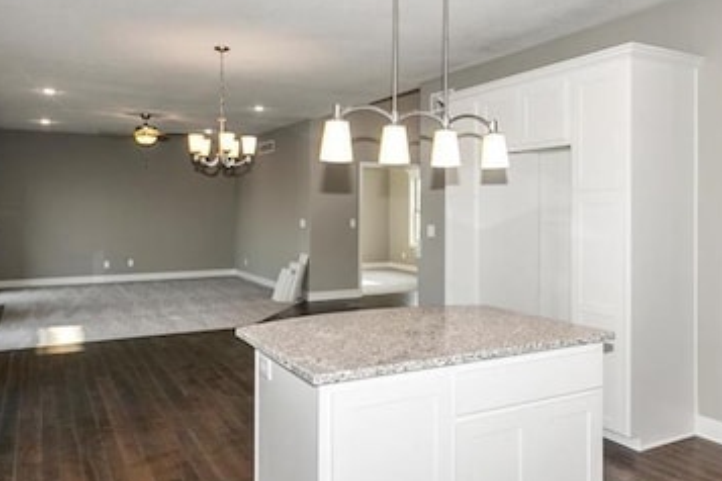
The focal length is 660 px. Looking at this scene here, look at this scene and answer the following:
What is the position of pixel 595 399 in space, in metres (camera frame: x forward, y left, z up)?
(2.62, -0.94, -0.63)

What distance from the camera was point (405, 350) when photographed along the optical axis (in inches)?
91.0

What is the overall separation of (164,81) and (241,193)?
5806 millimetres

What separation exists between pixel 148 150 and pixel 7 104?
3.78 m

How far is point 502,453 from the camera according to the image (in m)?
2.39

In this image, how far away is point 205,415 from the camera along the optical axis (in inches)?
182

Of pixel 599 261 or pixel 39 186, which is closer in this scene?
pixel 599 261

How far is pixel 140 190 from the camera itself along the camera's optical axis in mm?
12177

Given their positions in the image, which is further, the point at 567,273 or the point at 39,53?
the point at 39,53

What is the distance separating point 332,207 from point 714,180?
256 inches

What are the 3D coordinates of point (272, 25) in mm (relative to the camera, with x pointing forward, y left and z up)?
(4801, 637, 1560)

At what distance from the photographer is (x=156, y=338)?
7221mm

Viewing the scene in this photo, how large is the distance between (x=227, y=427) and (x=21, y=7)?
3052mm

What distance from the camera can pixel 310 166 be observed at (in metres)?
9.73

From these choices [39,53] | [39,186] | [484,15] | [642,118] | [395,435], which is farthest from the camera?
[39,186]

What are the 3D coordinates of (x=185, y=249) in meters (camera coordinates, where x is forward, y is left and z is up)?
(12.61, 3.28, -0.17)

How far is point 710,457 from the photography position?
3724mm

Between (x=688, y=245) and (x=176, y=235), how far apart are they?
1008 centimetres

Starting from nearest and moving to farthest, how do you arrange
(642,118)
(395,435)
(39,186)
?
(395,435) → (642,118) → (39,186)

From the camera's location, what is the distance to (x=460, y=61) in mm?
5884

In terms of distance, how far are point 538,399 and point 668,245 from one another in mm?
1987

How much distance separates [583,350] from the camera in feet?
8.44

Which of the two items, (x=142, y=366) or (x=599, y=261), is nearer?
(x=599, y=261)
